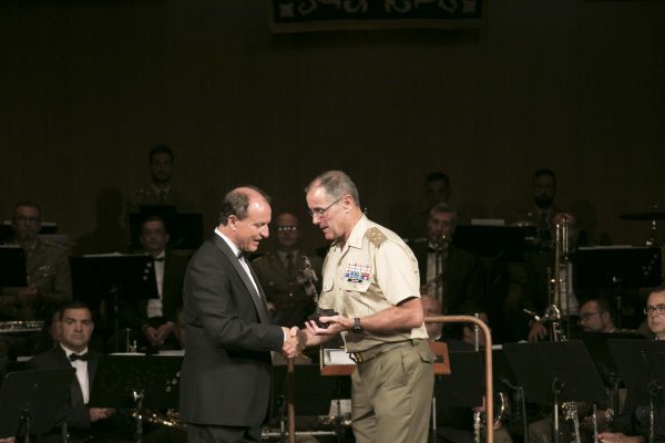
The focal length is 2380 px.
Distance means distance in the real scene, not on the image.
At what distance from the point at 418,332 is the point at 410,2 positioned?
13326 mm

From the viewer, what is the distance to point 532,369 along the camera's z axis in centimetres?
1339

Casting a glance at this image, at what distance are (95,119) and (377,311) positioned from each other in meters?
14.5

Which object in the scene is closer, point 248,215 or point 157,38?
point 248,215

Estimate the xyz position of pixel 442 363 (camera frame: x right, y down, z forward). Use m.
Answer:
(0.63, 0.81, 13.52)

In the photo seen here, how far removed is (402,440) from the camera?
37.0 feet

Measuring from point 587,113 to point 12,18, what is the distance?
20.5ft

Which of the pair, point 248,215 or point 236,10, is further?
point 236,10

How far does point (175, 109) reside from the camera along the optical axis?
84.3 ft

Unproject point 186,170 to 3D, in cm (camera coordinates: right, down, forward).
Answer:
(-157, -56, 2564)

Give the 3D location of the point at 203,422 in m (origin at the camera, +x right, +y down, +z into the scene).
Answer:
(-0.61, 0.95, 11.21)

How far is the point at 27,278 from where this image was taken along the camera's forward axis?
1917cm

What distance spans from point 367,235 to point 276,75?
14.2 meters

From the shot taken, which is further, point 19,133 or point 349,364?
point 19,133

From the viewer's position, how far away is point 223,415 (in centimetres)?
1120

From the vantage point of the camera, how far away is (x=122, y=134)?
84.1 ft

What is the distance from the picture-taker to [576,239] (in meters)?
21.6

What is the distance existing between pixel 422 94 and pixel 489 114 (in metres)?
0.75

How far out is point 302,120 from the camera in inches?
1015

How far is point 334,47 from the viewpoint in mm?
25608

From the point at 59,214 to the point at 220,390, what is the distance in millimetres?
14521
